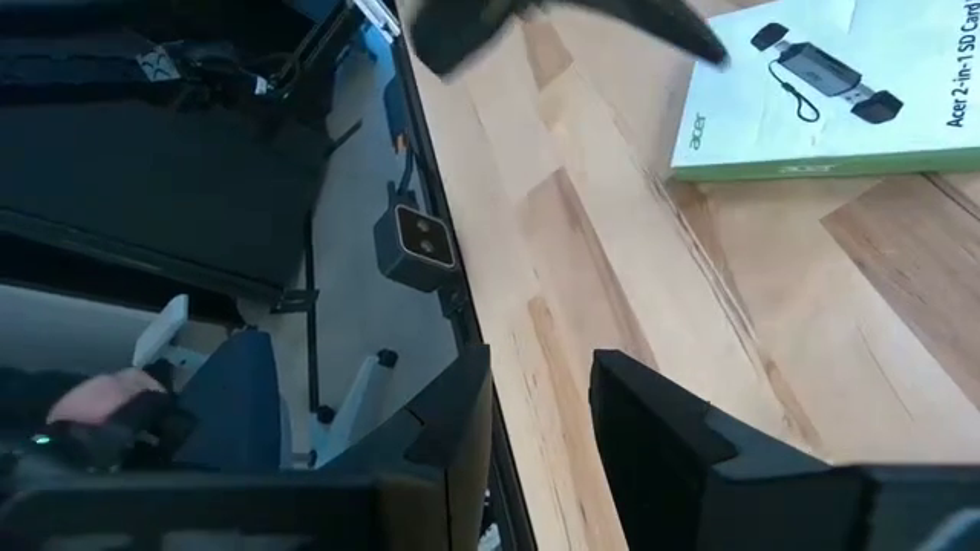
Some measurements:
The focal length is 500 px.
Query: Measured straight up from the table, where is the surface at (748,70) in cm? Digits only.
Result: 1.5
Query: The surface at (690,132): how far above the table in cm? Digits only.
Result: 1.5
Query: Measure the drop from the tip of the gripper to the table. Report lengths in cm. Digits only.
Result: 13.2
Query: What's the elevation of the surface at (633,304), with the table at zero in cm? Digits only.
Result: 0.0
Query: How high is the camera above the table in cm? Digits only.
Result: 22.0
